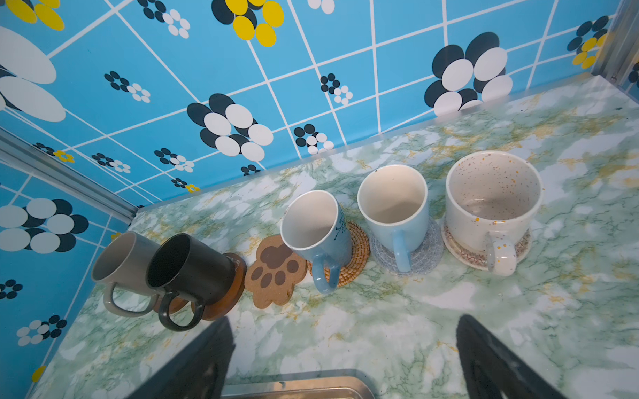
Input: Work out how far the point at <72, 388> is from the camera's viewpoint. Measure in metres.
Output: 0.475
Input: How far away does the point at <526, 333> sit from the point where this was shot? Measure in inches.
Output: 9.1
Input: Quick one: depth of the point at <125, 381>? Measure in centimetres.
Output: 43.2
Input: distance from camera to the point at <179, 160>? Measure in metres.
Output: 0.634
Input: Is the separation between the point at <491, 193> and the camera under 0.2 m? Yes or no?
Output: no
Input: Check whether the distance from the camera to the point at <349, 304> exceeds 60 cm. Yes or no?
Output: no
